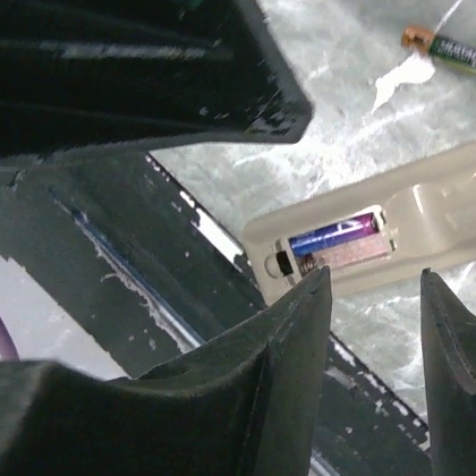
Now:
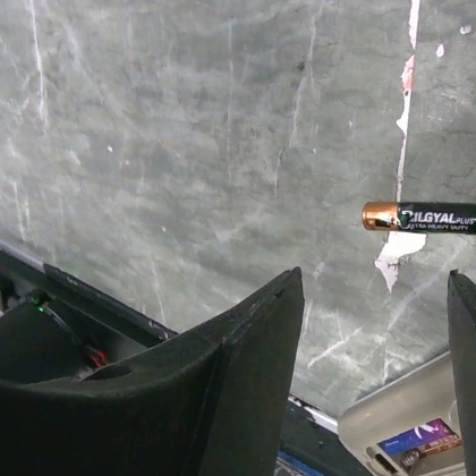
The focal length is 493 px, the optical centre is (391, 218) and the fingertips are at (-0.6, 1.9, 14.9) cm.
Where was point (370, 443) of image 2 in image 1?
[282, 236]
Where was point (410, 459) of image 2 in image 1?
[309, 266]
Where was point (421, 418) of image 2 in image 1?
[348, 215]
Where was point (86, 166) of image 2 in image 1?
out of view
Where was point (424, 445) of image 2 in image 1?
[339, 246]
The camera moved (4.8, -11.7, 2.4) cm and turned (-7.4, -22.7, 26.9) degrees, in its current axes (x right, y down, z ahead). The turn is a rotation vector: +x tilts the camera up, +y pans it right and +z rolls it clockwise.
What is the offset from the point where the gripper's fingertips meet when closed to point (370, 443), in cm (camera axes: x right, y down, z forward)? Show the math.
Match in image 1: (282, 236)
Lens distortion: small
Corrected for the turn = (282, 236) rotated by (7.4, 22.7, -26.9) degrees = (478, 175)
Disparity in y = 175 - 443 = -268 px
Pixels from centre = 175 - 218 = -43 px
Depth = (focal length * move down - pixels from centre * move ahead) / disparity = (493 * (-11.7) - (-43) * 2.4) / (-268) = (-5768.1 - (-103.2)) / (-268) = -5664.9 / (-268) = 21.1 cm
Right of the camera = (x - centre x) * depth / focal length = (370 - 391) * 21.1 / 493 = -0.9 cm
Down from the camera = (y - centre y) * depth / focal length = (443 - 218) * 21.1 / 493 = 9.6 cm
From the fingertips = (right, down, depth) - fingertips = (-0.9, 9.6, 21.1) - (-0.6, 1.9, 14.9) = (-0.3, 7.7, 6.2) cm
Would the fingertips close on that exact spot? no
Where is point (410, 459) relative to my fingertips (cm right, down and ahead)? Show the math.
Match in image 1: (309, 266)
Lens distortion: small
Corrected for the turn = (309, 266) rotated by (7.4, 22.7, -26.9) degrees = (516, 190)
Disparity in y = 190 - 459 = -269 px
Pixels from centre = 190 - 218 = -28 px
Depth = (focal length * move down - pixels from centre * move ahead) / disparity = (493 * (-11.7) - (-28) * 2.4) / (-269) = (-5768.1 - (-67.2)) / (-269) = -5700.9 / (-269) = 21.2 cm
Right of the camera = (x - centre x) * depth / focal length = (410 - 391) * 21.2 / 493 = 0.8 cm
Down from the camera = (y - centre y) * depth / focal length = (459 - 218) * 21.2 / 493 = 10.4 cm
From the fingertips = (right, down, depth) - fingertips = (0.8, 10.4, 21.2) - (-0.6, 1.9, 14.9) = (1.4, 8.5, 6.3) cm
Would the fingertips close on that exact spot? no
